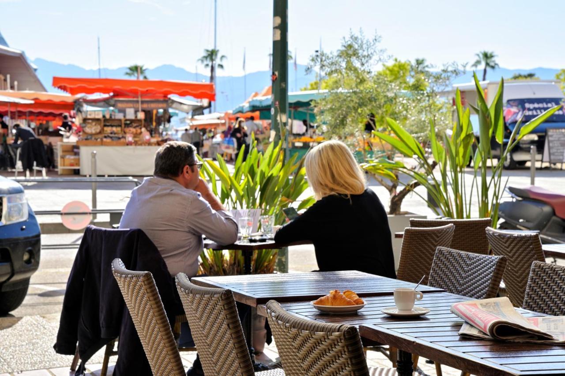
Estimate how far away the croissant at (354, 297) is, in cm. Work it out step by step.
Endpoints: (344, 290), (363, 304)
Real span ≈ 8.8 cm
Span in pixels = √((363 − 344)² + (304 − 290)²) = 24 px
Focal length ≈ 780 px
Depth = focal length × real span ÷ span in pixels = 780 × 8.8 ÷ 24 = 286.0 cm
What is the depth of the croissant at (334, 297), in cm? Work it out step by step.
Endpoints: (313, 301), (354, 301)
Real span ≈ 15.1 cm
Span in pixels = 354 − 313 = 41 px
Depth = focal length × real span ÷ span in pixels = 780 × 15.1 ÷ 41 = 287.3 cm
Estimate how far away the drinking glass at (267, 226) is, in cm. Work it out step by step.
Endpoints: (267, 215), (267, 236)
Real span ≈ 14.6 cm
Span in pixels = 236 − 215 = 21 px
Depth = focal length × real span ÷ span in pixels = 780 × 14.6 ÷ 21 = 542.3 cm
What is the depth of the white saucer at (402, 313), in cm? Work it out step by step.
Endpoints: (382, 312), (429, 311)
Real span ≈ 16.7 cm
Span in pixels = √((429 − 382)² + (312 − 311)²) = 47 px
Depth = focal length × real span ÷ span in pixels = 780 × 16.7 ÷ 47 = 277.1 cm
